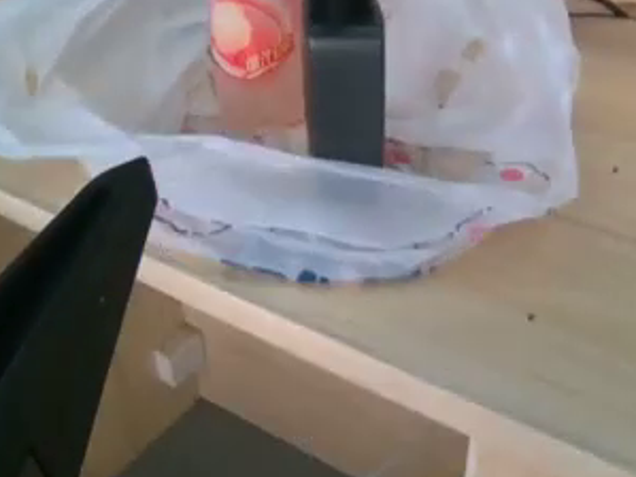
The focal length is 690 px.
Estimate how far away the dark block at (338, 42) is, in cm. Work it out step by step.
True size ≈ 3.3 cm
Opposite edges: (306, 43), (383, 42)
Size in the image = √((383 - 306)² + (43 - 42)²) = 77 px
Depth = focal length × true size / size in the image = 690 × 3.3 / 77 = 29.6 cm
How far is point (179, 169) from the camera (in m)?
0.322
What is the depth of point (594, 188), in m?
0.368
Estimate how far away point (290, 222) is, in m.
0.319
